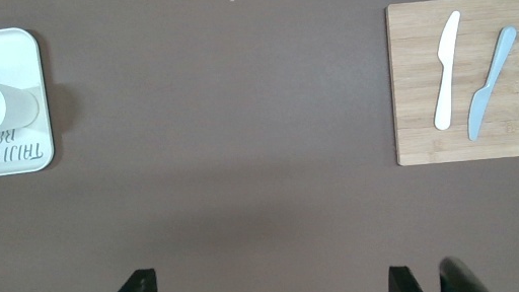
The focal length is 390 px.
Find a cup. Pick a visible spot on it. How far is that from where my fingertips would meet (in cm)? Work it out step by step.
Where the fingertips would meet: at (272, 273), depth ~ 16.4 cm
Cup: at (13, 107), depth ~ 54.5 cm
Ahead = object depth - fingertip depth = 54.5 - 16.4 = 38.1 cm
Right of the fingertips ~ -38.8 cm
Down from the fingertips ~ -9.1 cm
Total distance = sqrt(ahead**2 + right**2 + down**2) = sqrt(38.1**2 + (-38.8)**2 + (-9.1)**2) = 55.1 cm
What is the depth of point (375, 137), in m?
0.594
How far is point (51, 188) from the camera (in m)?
0.608
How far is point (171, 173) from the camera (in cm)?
60.3
